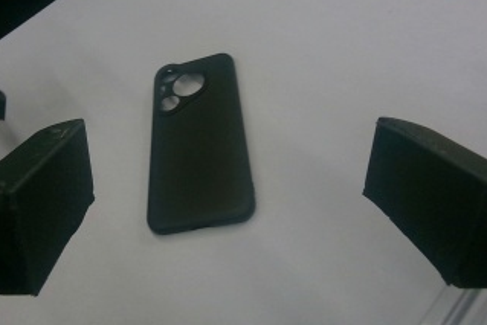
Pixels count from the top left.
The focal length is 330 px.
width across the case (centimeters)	7.6
